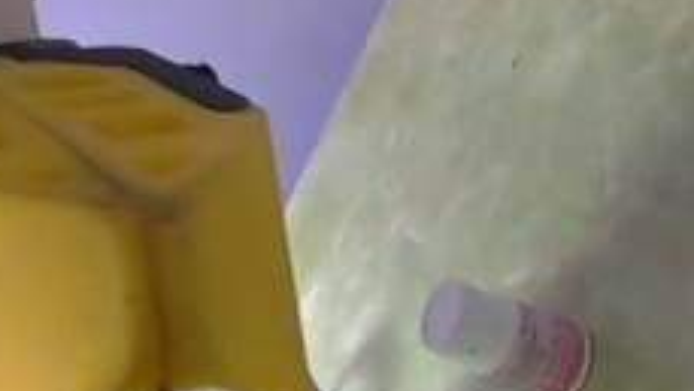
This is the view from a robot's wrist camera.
Does the small vial have to shift right or left so it's in the horizontal middle of the photo?
(A) right
(B) left
(B) left
Is the width of the small vial small enough for fingers that open to 55 mm?
(A) Yes
(B) No
(A) Yes
